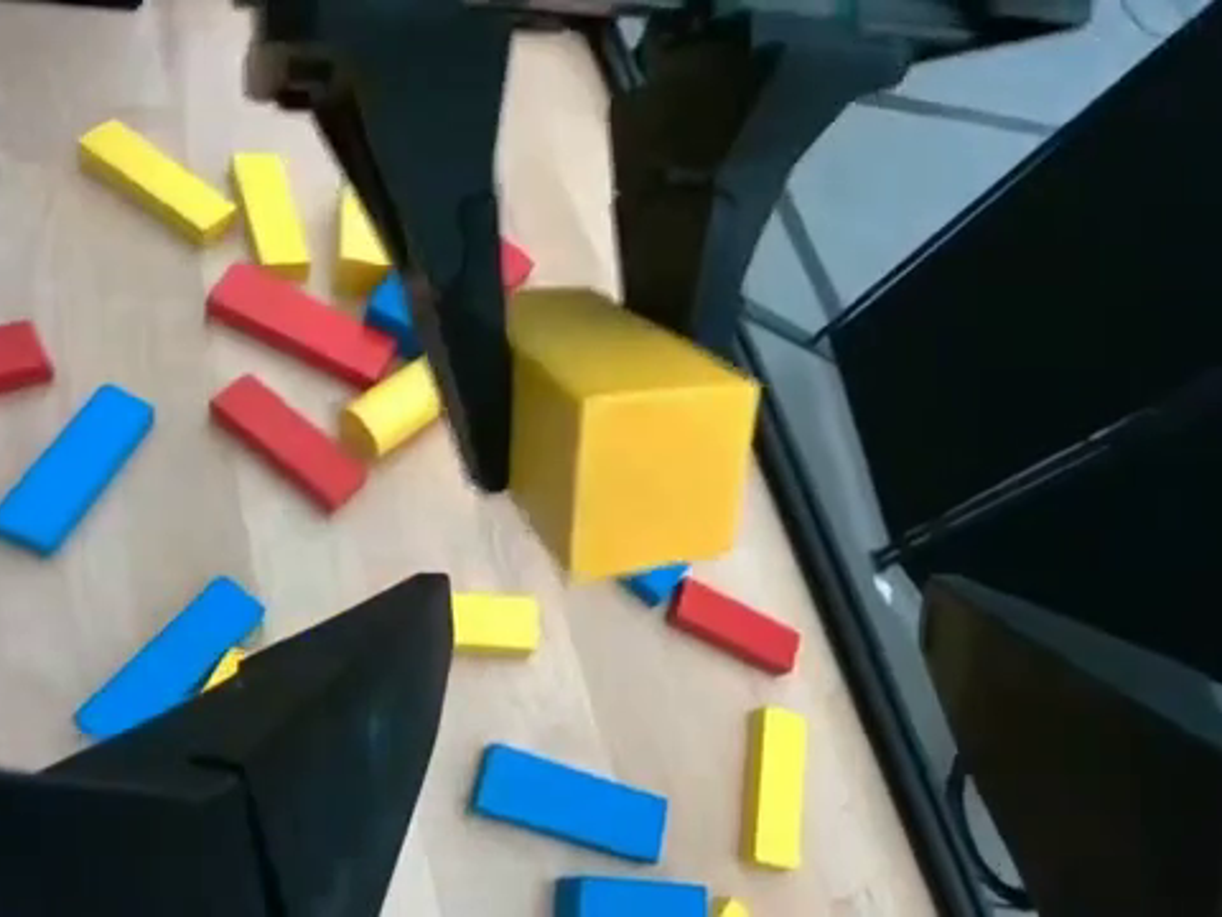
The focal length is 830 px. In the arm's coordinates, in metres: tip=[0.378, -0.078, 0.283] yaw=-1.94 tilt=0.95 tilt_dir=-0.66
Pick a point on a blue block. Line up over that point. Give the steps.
Blue block: at (59, 487)
Where the gripper would land: (378, 839)
Error right in the image ≈ -0.152 m
Error up in the image ≈ 0.124 m
Image right, in the arm's axes = (cos(yaw), sin(yaw)) = (cos(-1.94), sin(-1.94)) = (-0.361, -0.933)
Image up, in the arm's axes = (-sin(yaw), cos(yaw)) = (0.933, -0.361)
Move = error right × image right + error up × image up = -0.152 × (-0.361, -0.933) + 0.124 × (0.933, -0.361) = (0.171, 0.097) m
New position = tip + move = (0.378, -0.078) + (0.171, 0.097) = (0.549, 0.019) m
Length of the move = √(0.171² + 0.097²) = 0.197 m
Lined up before moving (within 0.02 m)? 0.197 ≥ 0.02, so no
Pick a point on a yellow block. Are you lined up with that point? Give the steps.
Yellow block: at (637, 411)
Where the gripper would land: (378, 839)
Error right in the image ≈ -0.009 m, ignoring height (the point only appears right of the landing spot because of the viewpoint)
Error up in the image ≈ 0.026 m
Image right, in the arm's axes = (cos(yaw), sin(yaw)) = (cos(-1.94), sin(-1.94)) = (-0.361, -0.933)
Image up, in the arm's axes = (-sin(yaw), cos(yaw)) = (0.933, -0.361)
Move = error right × image right + error up × image up = -0.009 × (-0.361, -0.933) + 0.026 × (0.933, -0.361) = (0.028, -0.001) m
New position = tip + move = (0.378, -0.078) + (0.028, -0.001) = (0.406, -0.079) m
Length of the move = √(0.028² + (-0.001)²) = 0.028 m
Lined up (within 0.02 m)? 0.028 ≥ 0.02, so no
